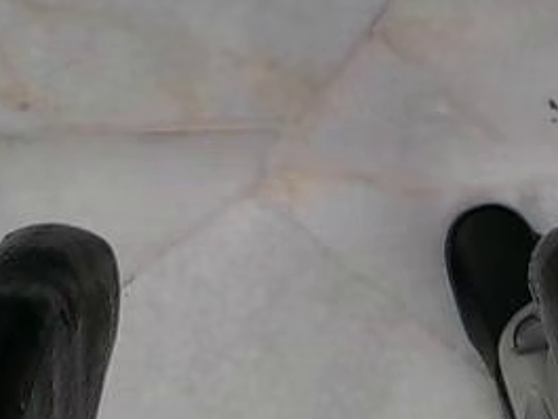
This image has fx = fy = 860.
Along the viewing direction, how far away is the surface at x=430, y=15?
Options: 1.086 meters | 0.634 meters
0.634 meters

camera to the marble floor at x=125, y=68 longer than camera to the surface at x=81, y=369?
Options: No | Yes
Yes

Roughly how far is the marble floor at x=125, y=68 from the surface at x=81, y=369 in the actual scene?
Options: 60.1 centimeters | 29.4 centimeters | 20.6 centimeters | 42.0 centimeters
60.1 centimeters

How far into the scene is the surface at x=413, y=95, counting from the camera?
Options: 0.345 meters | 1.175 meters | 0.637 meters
0.637 meters

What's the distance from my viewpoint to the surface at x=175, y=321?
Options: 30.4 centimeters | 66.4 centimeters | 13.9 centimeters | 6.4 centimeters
66.4 centimeters

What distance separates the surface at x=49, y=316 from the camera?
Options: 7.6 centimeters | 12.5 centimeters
7.6 centimeters

